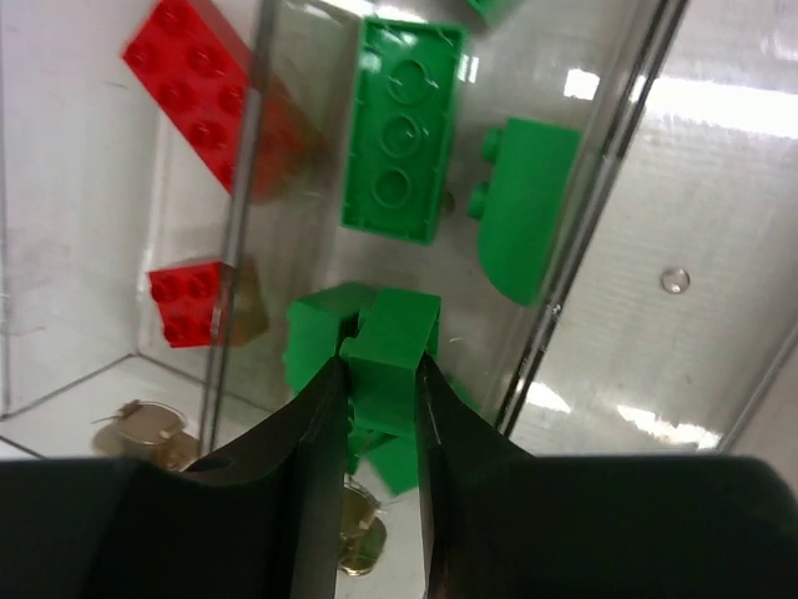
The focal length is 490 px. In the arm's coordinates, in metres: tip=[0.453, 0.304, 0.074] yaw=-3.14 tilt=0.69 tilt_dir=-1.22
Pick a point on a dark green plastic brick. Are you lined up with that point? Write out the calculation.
Dark green plastic brick: at (405, 86)
Where the gripper would land if it went straight down: (384, 366)
Offset right in the image ≈ 0.002 m
Offset up in the image ≈ 0.082 m
Image right, in the arm's axes = (cos(yaw), sin(yaw)) = (cos(-3.14), sin(-3.14)) = (-1.000, -0.002)
Image up, in the arm's axes = (-sin(yaw), cos(yaw)) = (0.002, -1.000)
Move = offset right * image right + offset up * image up = 0.002 * (-1.000, -0.002) + 0.082 * (0.002, -1.000) = (-0.002, -0.082) m
Goal = tip + move = (0.453, 0.304) + (-0.002, -0.082) = (0.451, 0.222) m
Length of the move = sqrt((-0.002)^2 + (-0.082)^2) = 0.082 m
Lined up (within 0.02 m)? 0.082 >= 0.02, so no
